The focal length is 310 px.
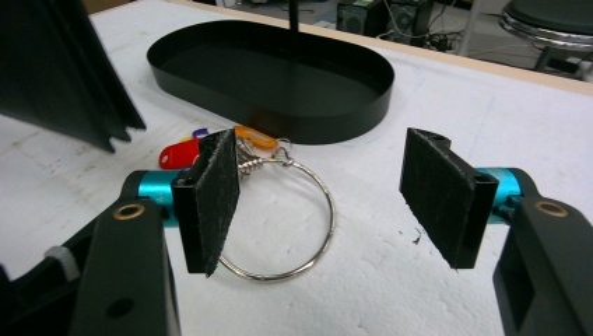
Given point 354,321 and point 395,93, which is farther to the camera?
point 395,93

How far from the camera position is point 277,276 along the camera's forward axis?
0.579 feet

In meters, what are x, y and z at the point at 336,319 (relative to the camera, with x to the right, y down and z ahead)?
(0.021, 0.080, 0.160)

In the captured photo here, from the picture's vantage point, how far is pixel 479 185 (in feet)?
0.236

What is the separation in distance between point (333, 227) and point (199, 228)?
0.133 metres

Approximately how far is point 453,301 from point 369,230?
0.060 meters

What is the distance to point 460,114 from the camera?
287 mm

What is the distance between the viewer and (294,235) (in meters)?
0.198

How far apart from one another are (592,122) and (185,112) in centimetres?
37.9

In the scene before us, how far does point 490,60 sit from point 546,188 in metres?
1.885

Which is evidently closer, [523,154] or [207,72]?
[523,154]

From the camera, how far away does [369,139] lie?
0.873 feet

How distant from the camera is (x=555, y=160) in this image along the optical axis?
0.778ft

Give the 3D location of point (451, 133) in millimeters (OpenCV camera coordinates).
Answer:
(136, -30, 266)

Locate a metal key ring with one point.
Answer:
(330, 216)

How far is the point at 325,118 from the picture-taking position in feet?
0.798

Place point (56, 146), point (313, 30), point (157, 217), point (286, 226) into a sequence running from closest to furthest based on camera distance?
point (157, 217), point (286, 226), point (56, 146), point (313, 30)

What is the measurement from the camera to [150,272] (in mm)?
54
